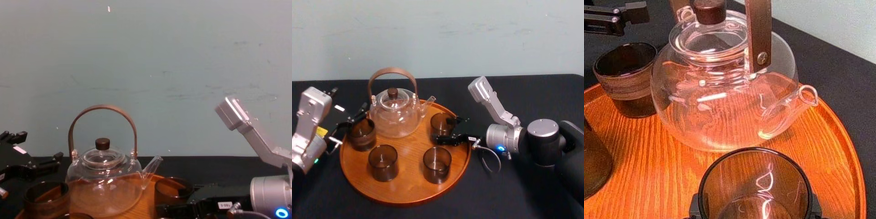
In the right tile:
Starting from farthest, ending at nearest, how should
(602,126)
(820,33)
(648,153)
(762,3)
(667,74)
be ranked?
(820,33) > (602,126) > (648,153) > (667,74) > (762,3)

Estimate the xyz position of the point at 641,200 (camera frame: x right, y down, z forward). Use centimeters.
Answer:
(-7.6, 7.8, 22.1)

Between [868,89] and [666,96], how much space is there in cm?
22.7

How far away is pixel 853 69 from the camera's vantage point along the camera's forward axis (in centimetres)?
32.7

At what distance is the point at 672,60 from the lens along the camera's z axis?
229mm

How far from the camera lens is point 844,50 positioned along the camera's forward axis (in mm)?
363

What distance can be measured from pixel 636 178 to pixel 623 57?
15.0cm

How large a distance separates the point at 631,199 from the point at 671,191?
0.034m

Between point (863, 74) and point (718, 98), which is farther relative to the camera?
point (863, 74)

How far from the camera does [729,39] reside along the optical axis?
0.213 metres

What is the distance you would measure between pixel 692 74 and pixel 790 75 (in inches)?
3.24

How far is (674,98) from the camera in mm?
227

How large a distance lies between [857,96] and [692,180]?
0.204 metres

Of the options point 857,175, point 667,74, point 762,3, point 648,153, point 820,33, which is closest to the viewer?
point 762,3

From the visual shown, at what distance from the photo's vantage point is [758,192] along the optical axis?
0.642ft

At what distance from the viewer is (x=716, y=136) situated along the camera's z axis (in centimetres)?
22.5

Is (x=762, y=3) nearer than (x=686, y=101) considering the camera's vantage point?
Yes

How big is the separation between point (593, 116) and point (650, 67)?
10.5cm

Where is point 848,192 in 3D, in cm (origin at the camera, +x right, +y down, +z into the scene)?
(9.5, 6.6, 19.8)

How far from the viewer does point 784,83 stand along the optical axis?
0.215m

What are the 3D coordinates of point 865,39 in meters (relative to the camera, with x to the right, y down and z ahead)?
(0.181, -0.094, 0.342)

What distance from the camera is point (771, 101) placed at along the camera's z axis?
0.684 feet

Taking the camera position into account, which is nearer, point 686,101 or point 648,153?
point 686,101
